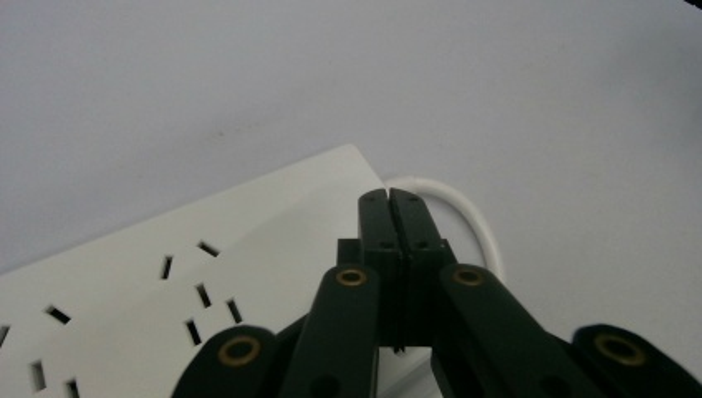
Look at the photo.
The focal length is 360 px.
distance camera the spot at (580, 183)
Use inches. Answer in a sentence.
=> Seen from the camera, the spot at (580, 183) lies at a depth of 7.6 inches.
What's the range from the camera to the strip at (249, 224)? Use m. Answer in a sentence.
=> The strip at (249, 224) has a depth from the camera of 0.127 meters.
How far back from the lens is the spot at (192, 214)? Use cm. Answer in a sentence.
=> The spot at (192, 214) has a depth from the camera of 12.5 centimeters.
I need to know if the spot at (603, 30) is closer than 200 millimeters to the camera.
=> No
